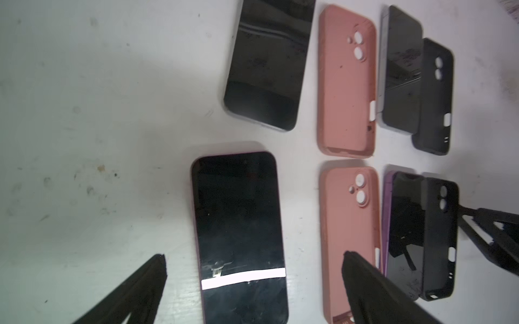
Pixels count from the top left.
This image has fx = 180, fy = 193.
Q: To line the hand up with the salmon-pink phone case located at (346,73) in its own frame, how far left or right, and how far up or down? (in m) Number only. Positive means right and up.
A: 0.105, 0.077
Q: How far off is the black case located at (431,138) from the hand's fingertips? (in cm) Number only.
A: 30.8
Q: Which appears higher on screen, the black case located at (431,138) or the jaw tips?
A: the black case located at (431,138)
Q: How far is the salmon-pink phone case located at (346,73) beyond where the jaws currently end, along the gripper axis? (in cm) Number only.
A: 16.1
